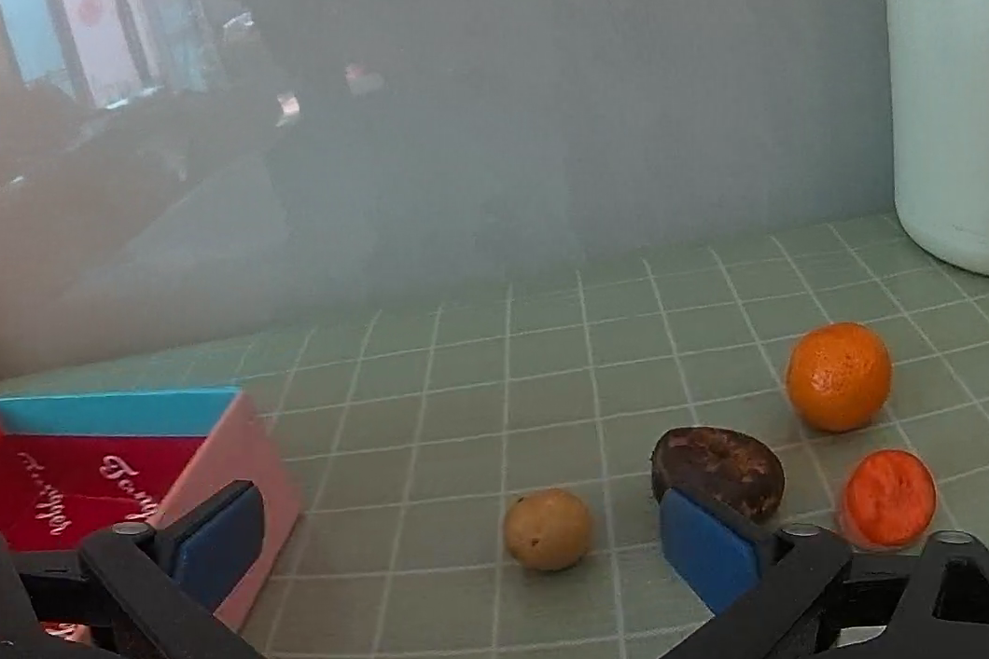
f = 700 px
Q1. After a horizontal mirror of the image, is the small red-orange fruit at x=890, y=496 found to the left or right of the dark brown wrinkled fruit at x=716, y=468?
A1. left

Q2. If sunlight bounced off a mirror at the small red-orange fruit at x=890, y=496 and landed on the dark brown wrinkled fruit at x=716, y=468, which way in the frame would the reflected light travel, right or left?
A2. left

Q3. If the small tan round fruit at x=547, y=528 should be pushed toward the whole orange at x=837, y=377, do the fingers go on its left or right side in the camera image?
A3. left

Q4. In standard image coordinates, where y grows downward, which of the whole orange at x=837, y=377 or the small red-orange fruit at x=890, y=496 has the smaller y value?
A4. the whole orange

